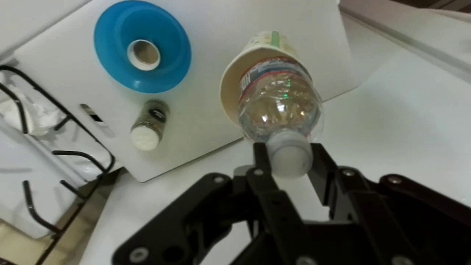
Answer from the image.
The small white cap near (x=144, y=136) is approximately 3.9 centimetres in width.
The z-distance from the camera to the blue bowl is 36.2 centimetres.
